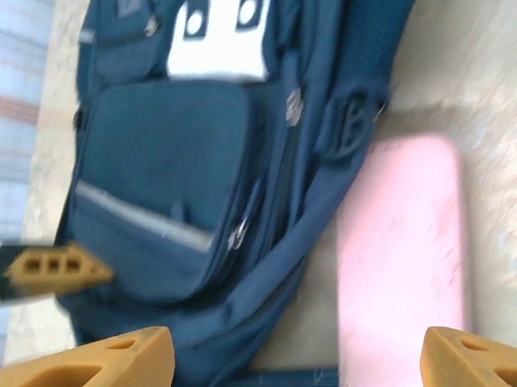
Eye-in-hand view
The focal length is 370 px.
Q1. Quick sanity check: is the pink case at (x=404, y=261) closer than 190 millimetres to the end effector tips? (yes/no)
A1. yes

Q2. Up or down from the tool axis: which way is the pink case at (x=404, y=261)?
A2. down

